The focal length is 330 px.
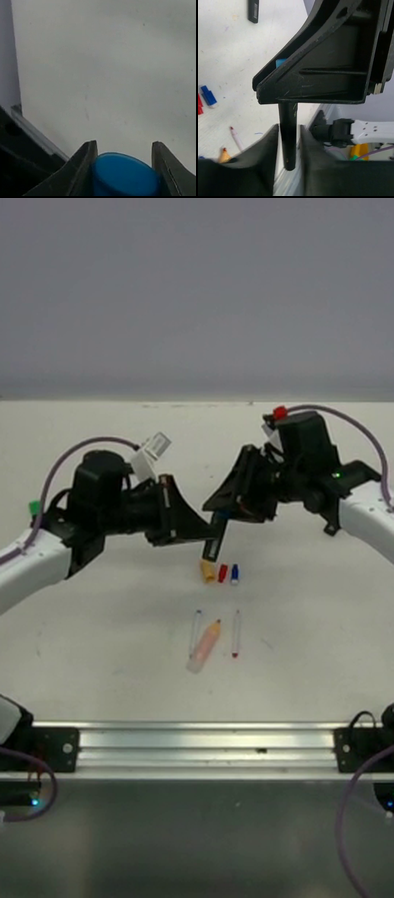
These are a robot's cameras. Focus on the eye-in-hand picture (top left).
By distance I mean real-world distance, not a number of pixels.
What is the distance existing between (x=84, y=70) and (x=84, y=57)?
22 millimetres

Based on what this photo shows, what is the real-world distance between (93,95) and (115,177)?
379mm

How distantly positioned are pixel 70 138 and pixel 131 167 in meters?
0.481

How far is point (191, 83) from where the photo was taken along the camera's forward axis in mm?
338

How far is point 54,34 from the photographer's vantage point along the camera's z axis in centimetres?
54.7

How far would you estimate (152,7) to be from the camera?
0.352m

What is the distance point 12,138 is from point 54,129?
474mm

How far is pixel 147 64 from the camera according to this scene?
0.384m

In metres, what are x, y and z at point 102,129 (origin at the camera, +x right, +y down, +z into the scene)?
(0.008, 0.047, 0.504)

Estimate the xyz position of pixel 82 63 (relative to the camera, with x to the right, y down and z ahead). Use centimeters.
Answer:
(-2.3, -5.3, 50.1)

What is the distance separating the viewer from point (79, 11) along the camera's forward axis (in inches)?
18.58

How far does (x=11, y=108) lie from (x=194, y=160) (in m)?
0.538

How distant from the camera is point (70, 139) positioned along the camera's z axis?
60.1cm

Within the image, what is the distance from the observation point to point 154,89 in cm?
38.6

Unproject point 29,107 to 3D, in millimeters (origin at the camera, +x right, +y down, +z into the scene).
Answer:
(-143, 20, 719)

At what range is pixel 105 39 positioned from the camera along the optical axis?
0.438m

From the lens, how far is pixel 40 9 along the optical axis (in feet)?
1.859
